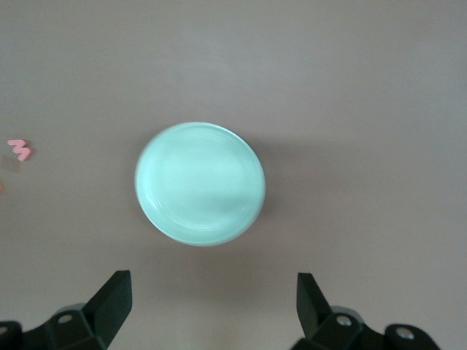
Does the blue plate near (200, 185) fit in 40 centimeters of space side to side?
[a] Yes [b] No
a
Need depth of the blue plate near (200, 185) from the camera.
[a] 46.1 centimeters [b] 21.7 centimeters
a
